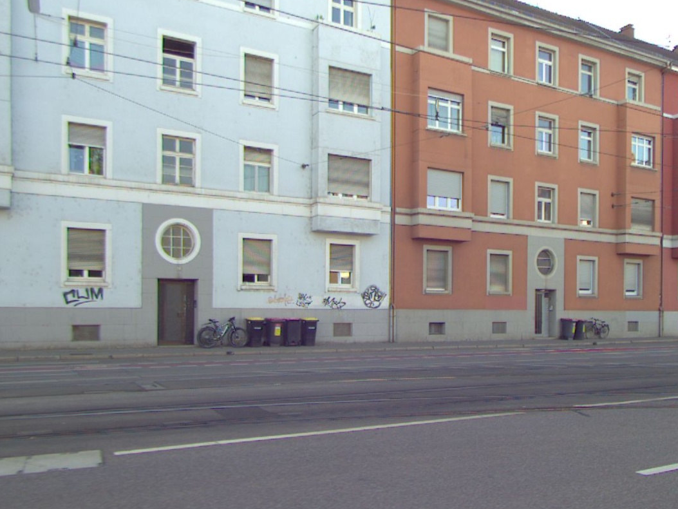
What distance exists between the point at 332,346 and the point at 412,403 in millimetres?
15032

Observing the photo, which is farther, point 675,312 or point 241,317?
point 675,312

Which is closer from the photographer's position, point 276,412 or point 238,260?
point 276,412

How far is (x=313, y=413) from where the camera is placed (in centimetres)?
800

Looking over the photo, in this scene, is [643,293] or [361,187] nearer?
[361,187]

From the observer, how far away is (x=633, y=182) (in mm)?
33925

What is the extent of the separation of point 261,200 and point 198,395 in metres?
15.6

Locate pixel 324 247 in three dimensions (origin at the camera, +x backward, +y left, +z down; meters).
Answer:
(-25.95, 0.55, -0.28)

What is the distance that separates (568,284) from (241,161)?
59.0 feet

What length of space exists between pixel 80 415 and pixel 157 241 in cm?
1563

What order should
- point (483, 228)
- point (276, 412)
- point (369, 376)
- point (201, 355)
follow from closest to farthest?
point (276, 412), point (369, 376), point (201, 355), point (483, 228)

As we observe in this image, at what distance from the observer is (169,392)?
397 inches

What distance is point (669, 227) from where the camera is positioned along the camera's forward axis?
117 feet

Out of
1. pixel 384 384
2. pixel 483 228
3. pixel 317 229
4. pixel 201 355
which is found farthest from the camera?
pixel 483 228

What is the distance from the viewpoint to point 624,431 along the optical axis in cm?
687

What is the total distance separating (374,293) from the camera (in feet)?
88.4

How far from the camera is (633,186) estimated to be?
3393cm

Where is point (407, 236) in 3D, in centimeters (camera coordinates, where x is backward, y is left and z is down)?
(-2782, -302, -76)

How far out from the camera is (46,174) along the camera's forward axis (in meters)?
21.5

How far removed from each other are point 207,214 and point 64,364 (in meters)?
8.60

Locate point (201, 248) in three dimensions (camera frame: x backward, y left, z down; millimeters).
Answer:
(-23694, 5006, -180)

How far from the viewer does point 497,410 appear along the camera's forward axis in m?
8.27

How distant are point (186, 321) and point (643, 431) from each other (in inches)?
752
